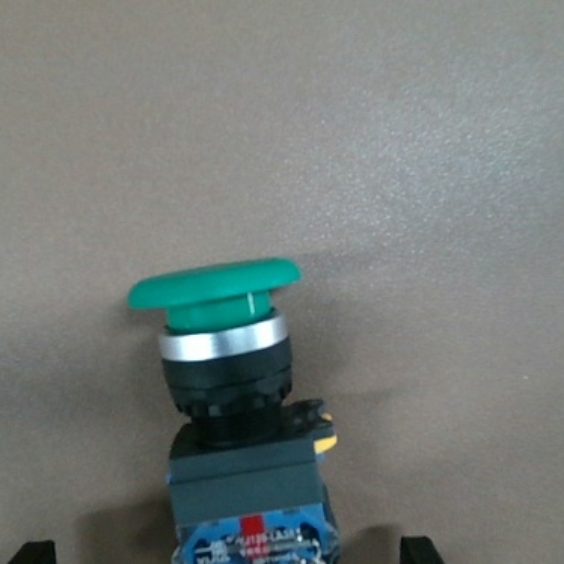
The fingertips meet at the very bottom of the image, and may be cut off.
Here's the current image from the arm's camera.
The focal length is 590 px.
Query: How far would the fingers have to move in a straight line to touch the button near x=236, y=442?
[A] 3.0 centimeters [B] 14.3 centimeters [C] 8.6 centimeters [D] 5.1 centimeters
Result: D
